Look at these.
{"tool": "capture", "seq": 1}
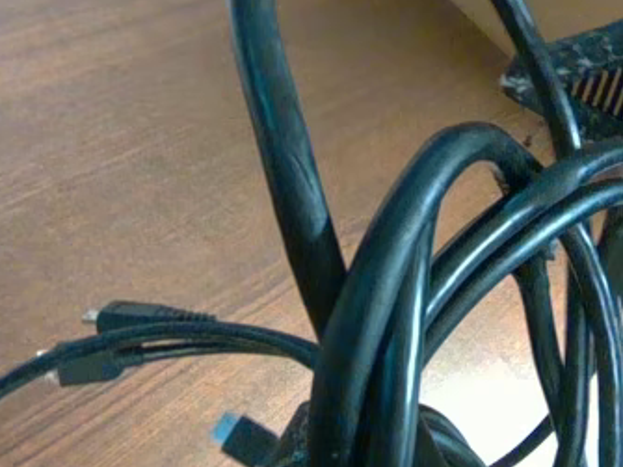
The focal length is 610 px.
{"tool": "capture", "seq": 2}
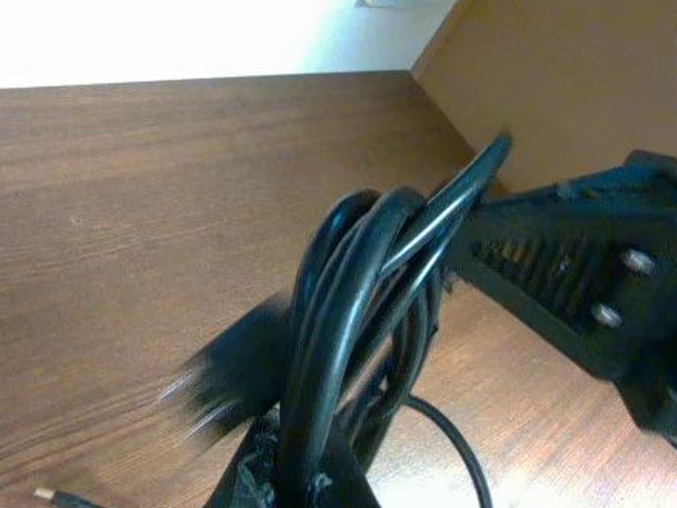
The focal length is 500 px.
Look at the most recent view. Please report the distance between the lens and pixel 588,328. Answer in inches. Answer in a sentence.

That's 6.9 inches.

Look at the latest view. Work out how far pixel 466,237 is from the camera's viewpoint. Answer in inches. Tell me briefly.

Approximately 7.1 inches.

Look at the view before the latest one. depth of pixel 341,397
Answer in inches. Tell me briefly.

2.4 inches.

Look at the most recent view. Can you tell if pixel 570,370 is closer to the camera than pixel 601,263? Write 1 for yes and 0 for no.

0

